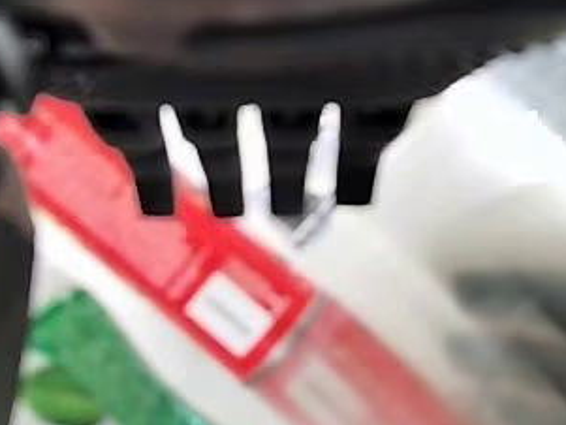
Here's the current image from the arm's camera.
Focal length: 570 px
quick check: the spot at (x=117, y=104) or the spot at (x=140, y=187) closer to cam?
The spot at (x=117, y=104) is the nearer one.
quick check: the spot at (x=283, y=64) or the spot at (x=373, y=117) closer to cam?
The spot at (x=283, y=64) is the nearer one.
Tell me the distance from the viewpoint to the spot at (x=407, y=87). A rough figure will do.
3 inches, roughly.
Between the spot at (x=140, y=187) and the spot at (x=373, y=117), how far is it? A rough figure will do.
Best guess: 2 inches.
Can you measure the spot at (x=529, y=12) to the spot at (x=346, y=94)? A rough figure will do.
Close to 1 inch.
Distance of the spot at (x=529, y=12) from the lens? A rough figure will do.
Roughly 2 inches from the viewpoint.
